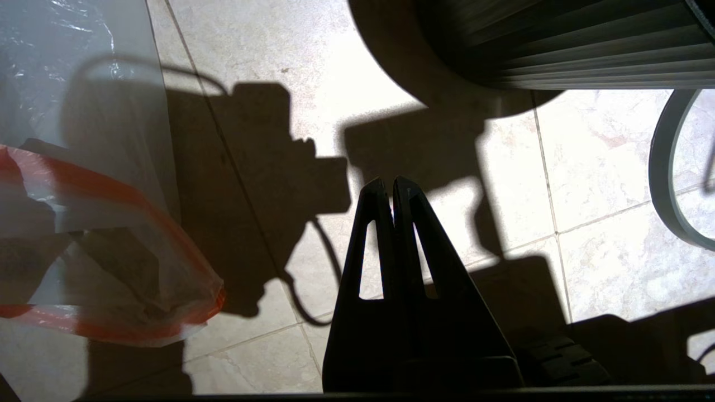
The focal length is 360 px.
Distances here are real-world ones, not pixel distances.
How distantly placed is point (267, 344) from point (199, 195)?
0.592ft

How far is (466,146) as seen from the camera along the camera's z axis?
1.277 ft

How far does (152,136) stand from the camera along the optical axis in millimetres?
331

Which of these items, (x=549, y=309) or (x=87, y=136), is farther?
(x=549, y=309)

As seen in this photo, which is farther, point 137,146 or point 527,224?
point 527,224

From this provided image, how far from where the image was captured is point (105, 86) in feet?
1.065

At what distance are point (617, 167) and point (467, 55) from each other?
266mm

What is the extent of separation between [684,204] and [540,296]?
220 millimetres

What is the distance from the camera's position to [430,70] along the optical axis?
36.5 centimetres

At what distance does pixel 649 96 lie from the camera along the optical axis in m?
0.411

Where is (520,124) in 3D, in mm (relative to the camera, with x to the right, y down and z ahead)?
(182, -91, 399)

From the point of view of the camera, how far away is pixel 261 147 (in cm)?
35.6

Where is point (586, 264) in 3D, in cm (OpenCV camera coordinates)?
(28.1, 7.1, 44.0)

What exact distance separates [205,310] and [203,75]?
0.221 m

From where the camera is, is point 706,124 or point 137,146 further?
point 706,124

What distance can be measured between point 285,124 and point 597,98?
0.347m

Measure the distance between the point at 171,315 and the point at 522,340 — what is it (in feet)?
1.318

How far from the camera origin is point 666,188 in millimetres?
416

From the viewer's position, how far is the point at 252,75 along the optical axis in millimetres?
341

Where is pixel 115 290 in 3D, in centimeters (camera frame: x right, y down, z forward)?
(-23.5, 8.2, 35.4)

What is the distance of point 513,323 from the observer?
1.448 ft
